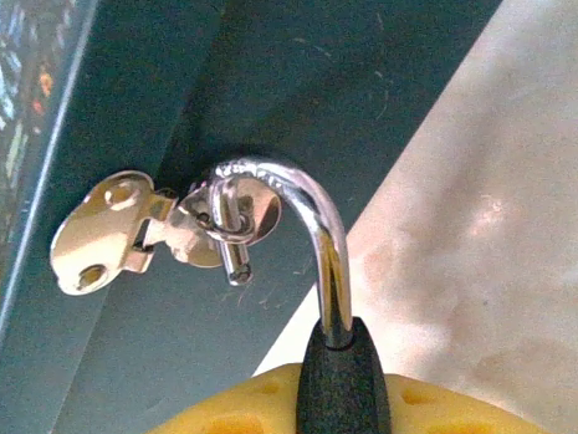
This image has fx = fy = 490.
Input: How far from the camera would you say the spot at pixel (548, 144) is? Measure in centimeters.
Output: about 8.7 cm
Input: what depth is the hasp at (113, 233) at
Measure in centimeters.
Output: about 7.9 cm
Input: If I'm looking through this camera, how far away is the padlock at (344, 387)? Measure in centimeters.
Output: about 7.7 cm
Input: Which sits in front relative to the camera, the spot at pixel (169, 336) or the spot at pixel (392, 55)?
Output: the spot at pixel (392, 55)
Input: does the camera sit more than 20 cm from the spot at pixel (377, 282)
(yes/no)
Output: no
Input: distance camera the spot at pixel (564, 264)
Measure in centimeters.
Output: about 8.6 cm
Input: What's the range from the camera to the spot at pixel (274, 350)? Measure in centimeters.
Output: about 14.4 cm
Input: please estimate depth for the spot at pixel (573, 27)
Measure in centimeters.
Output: about 8.4 cm
